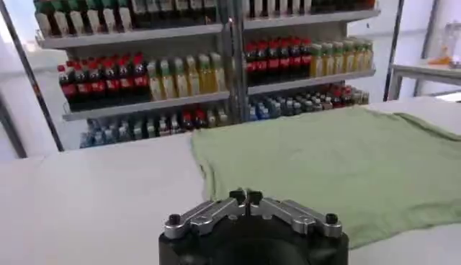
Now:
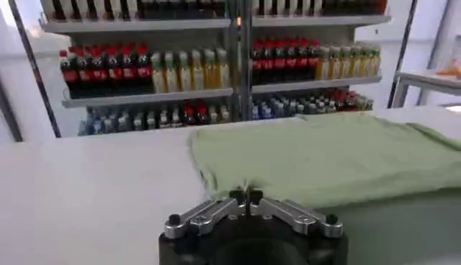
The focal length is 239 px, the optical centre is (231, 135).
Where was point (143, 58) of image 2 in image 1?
[139, 68]
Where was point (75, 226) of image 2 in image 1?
[83, 234]
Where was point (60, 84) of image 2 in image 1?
[60, 98]
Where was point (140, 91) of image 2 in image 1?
[138, 99]
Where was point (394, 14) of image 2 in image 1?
[383, 8]
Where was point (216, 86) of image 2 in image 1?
[212, 90]
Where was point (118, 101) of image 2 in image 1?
[117, 111]
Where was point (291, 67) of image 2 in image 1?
[285, 66]
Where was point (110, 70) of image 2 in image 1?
[108, 81]
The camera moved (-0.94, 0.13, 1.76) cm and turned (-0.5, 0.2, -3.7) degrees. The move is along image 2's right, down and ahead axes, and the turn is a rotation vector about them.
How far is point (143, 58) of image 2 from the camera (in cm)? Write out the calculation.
Match in image 1: (139, 68)
Lens distortion: small
Without the rotation = (139, 68) rotated by (0.5, -0.2, 3.7) degrees = (142, 60)
Disparity in y = 60 - 58 = 2 px, too small to triangulate
Estimated depth ~ 123.7 cm
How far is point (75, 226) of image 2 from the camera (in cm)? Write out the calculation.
Match in image 1: (83, 234)
Lens distortion: small
Without the rotation = (83, 234) rotated by (0.5, -0.2, 3.7) degrees = (76, 222)
Disparity in y = 222 - 226 = -4 px, too small to triangulate
Estimated depth ~ 33.4 cm
